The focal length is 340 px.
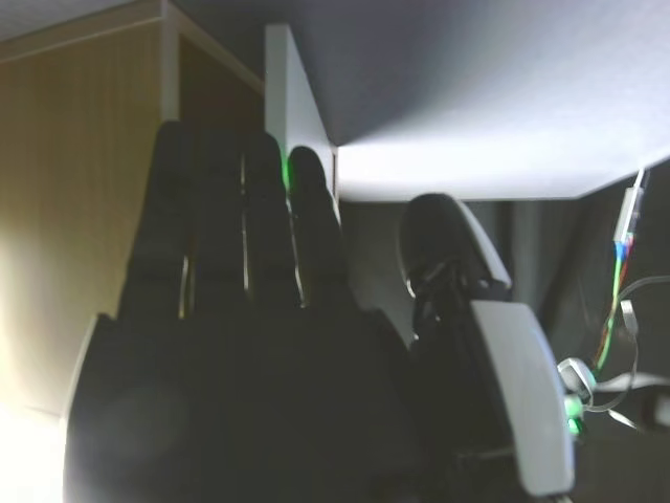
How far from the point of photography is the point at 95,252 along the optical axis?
0.207m

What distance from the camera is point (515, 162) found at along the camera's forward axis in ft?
1.673

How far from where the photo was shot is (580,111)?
1.044ft

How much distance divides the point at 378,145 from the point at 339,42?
235mm

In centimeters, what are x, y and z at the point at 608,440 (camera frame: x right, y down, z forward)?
(69.0, 43.3, 80.2)

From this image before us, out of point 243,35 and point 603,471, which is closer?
point 243,35

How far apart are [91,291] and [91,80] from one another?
0.135 meters

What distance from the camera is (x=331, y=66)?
0.843 feet

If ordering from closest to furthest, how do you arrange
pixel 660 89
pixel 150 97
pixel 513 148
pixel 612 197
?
pixel 150 97 → pixel 660 89 → pixel 513 148 → pixel 612 197

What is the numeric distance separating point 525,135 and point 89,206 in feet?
1.462

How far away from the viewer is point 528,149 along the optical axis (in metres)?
0.444

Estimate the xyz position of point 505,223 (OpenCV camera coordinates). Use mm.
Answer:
(433, -119, 851)

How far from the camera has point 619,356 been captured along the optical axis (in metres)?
0.755

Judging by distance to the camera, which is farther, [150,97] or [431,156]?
[431,156]

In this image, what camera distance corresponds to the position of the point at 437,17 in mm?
197

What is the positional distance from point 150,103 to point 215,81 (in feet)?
0.185

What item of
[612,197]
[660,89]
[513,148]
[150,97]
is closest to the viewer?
[150,97]

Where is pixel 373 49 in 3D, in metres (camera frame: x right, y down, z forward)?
(0.026, -0.157, 0.233)

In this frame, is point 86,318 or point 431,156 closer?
point 86,318

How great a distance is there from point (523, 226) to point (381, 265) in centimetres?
37.9

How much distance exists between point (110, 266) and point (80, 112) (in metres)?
0.102

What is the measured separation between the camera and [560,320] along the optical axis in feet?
2.714

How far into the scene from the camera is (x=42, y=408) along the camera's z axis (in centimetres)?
23.9
